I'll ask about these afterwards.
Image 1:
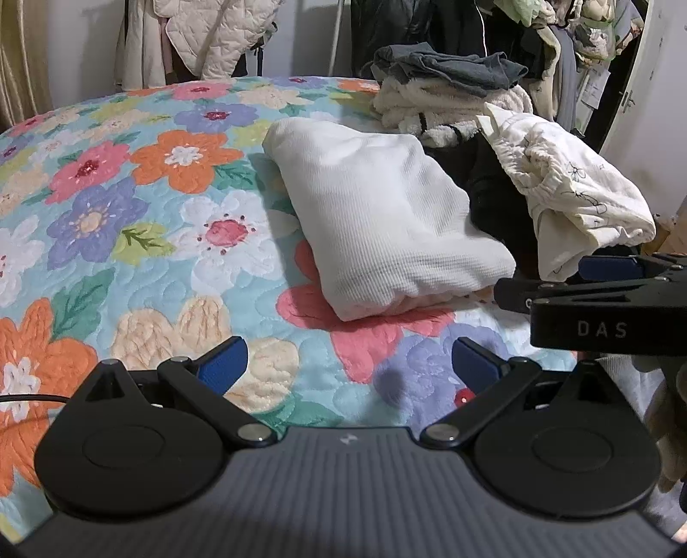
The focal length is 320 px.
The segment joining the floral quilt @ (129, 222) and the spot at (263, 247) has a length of 16.6 cm.
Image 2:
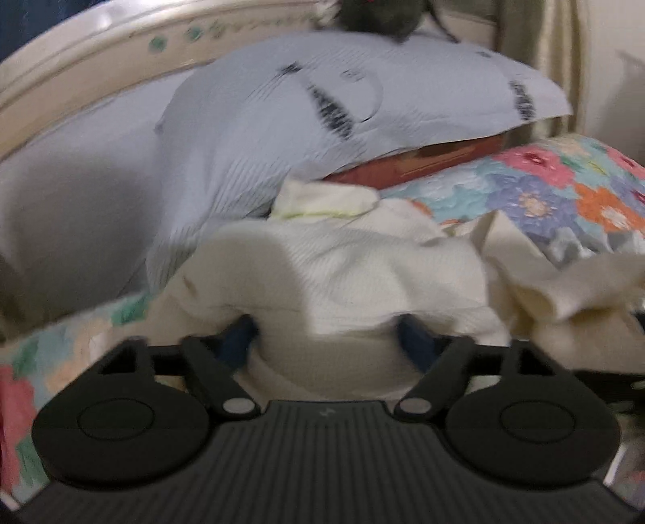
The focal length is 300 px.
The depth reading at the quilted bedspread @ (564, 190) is 34.0 cm.
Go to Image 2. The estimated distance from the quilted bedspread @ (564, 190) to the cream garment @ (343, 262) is 41.0 cm.
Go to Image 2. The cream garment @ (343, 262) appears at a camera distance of 14.8 cm.
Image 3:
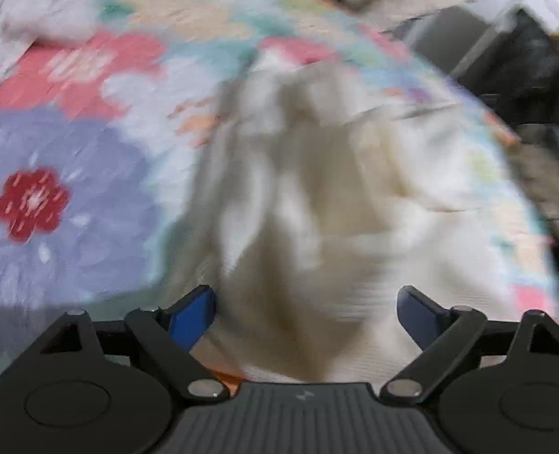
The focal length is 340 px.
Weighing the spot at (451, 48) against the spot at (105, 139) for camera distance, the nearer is the spot at (105, 139).
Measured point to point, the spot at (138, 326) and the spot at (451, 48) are 158.8 cm apart.
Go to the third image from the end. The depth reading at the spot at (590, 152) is 28.3 cm.
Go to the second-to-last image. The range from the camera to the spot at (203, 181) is 23.7 cm.
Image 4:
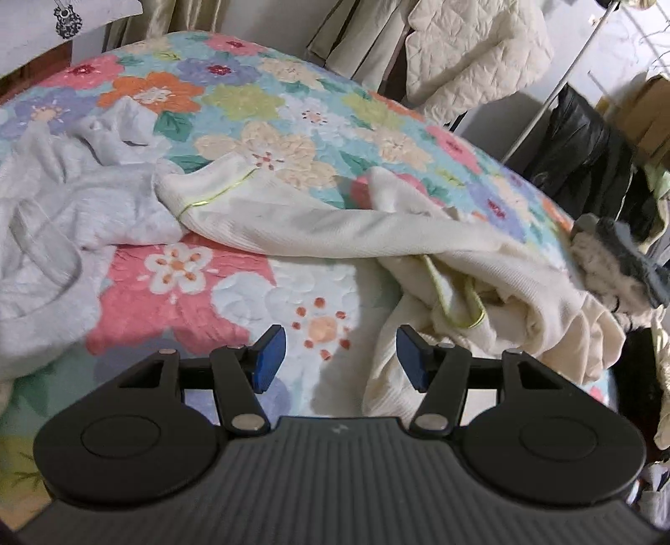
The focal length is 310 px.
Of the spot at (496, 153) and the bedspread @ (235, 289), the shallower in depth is the bedspread @ (235, 289).
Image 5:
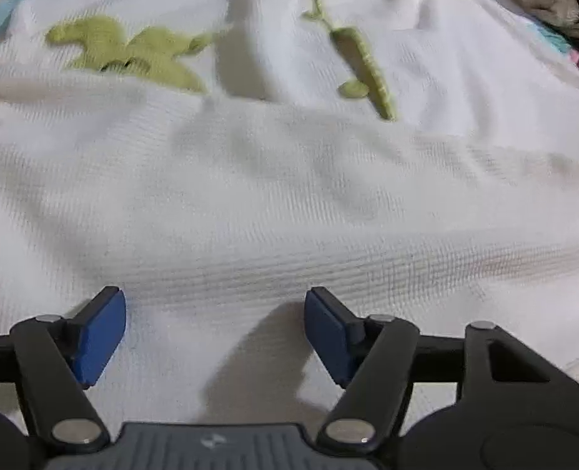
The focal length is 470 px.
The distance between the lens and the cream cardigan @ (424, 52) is 32.3 cm.
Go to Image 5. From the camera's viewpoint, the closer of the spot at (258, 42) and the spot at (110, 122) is the spot at (110, 122).
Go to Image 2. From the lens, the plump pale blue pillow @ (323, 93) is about 26.3 cm away.
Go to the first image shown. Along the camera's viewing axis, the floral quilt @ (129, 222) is 29.7 cm out.
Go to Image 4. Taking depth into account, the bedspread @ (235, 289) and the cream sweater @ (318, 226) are 8.6 cm apart.
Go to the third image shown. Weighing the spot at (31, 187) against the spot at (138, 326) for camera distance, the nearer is the spot at (138, 326).
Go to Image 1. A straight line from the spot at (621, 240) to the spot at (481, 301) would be 16.1 cm long.
